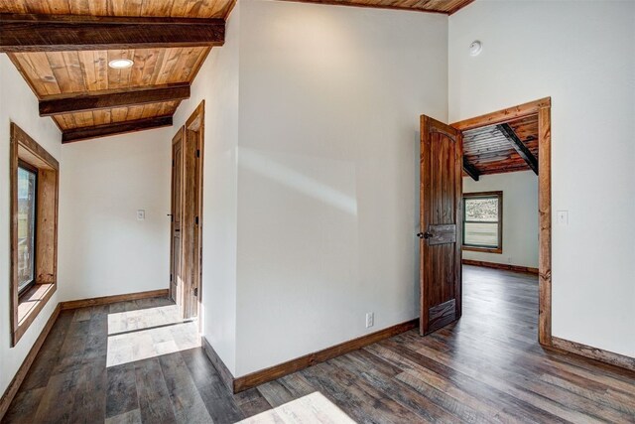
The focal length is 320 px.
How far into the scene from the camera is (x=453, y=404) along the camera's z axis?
2.05 meters

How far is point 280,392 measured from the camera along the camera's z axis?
7.14 feet

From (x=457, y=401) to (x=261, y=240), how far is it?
5.48ft

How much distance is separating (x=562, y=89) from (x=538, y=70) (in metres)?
0.30

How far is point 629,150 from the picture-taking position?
256 cm

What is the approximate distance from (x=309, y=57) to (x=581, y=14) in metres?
2.44

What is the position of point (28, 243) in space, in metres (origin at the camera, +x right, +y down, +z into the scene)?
(-2.99, 0.33, 3.32)

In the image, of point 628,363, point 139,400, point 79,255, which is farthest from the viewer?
point 79,255

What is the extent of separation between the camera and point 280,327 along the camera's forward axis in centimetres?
239

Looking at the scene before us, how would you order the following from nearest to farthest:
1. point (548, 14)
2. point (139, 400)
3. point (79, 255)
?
1. point (139, 400)
2. point (548, 14)
3. point (79, 255)

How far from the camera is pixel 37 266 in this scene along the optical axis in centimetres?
355

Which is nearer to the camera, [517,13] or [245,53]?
[245,53]

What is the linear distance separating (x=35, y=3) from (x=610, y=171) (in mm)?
4164

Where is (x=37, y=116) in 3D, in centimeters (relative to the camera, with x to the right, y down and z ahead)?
(-248, -84, 285)

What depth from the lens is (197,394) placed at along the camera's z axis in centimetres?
218

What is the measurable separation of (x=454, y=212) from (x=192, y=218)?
2.98 metres

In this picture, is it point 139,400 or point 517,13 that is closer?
point 139,400

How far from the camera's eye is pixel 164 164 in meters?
4.71

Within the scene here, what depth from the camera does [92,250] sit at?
4262 millimetres

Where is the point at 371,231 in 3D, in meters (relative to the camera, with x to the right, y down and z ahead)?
(0.50, 0.18, 2.98)

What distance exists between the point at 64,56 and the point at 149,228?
2732 millimetres

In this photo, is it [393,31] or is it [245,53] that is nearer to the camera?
[245,53]

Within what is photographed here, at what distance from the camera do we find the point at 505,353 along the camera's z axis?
2.78m
